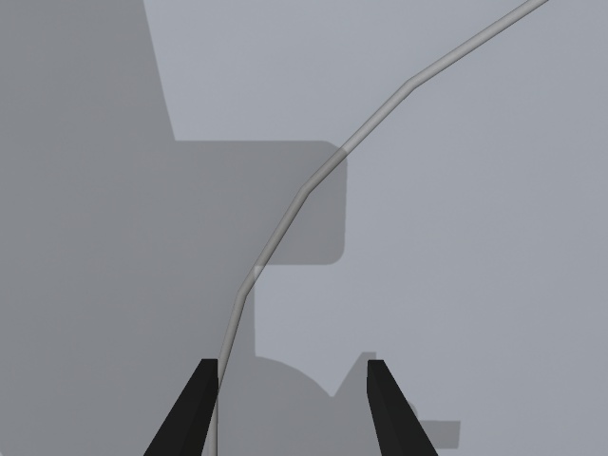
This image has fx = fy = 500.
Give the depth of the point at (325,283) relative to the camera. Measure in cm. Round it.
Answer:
It's roughly 15 cm from the lens.
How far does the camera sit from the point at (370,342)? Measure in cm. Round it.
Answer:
About 15 cm from the camera.
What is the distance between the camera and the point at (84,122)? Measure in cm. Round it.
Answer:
Looks like 14 cm.
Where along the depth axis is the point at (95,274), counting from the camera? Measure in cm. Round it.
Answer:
15 cm or so.
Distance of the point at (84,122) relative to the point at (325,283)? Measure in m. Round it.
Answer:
Just about 0.08 m.
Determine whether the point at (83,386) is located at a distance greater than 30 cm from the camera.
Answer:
No
